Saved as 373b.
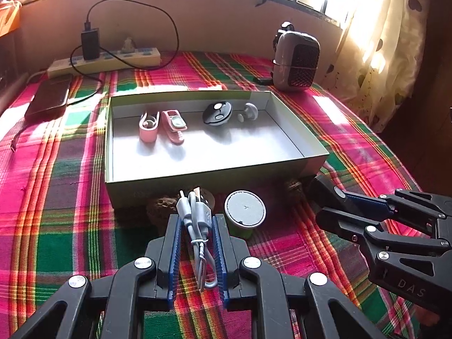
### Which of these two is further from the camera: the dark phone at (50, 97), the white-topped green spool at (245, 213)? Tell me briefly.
The dark phone is the farther one.

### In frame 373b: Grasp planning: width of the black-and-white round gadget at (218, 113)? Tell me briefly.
It's about 3.9 centimetres across.

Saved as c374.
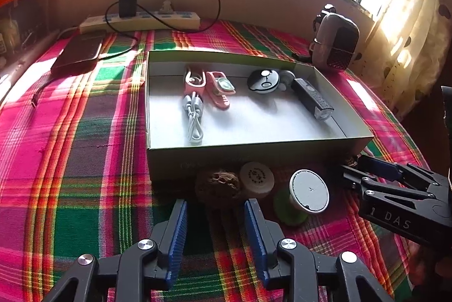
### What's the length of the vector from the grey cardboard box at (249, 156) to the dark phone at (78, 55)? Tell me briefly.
Close to 27.9 centimetres.

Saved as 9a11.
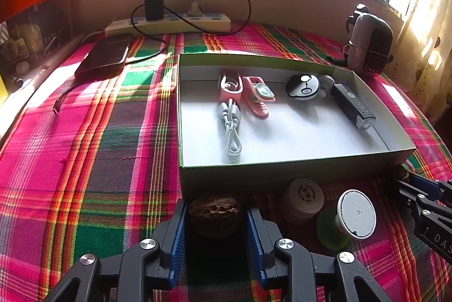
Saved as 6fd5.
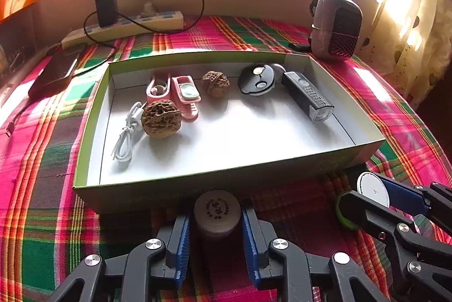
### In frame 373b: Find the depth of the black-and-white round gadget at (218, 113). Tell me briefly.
Estimated at 27.7 centimetres.

